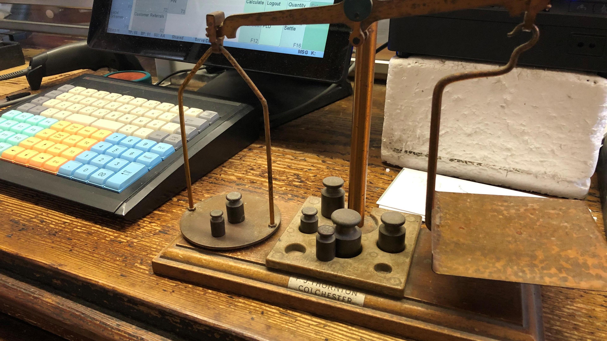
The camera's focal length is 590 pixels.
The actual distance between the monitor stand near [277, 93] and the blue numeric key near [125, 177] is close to 251 millimeters.
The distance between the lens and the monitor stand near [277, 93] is 692 millimeters.
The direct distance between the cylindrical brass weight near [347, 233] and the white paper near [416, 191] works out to 136 millimeters.
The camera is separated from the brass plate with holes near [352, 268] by 400 millimeters.
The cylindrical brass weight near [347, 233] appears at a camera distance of 406 millimeters.
